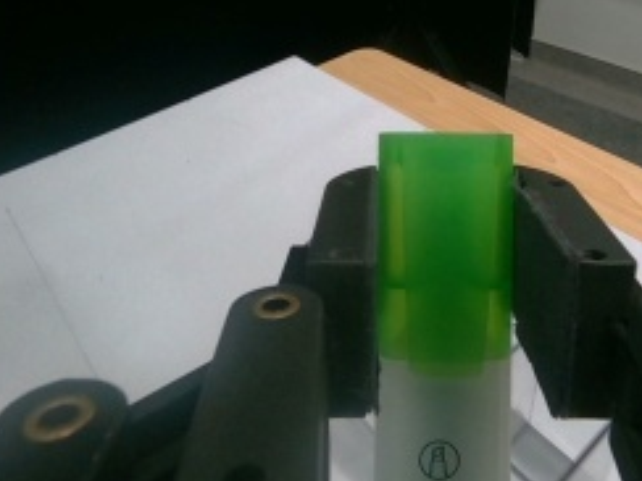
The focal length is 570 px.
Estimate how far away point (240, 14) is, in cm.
105.7
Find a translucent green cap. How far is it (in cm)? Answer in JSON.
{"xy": [445, 198], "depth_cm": 9.2}
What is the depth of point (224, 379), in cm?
5.8
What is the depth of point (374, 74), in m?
0.607
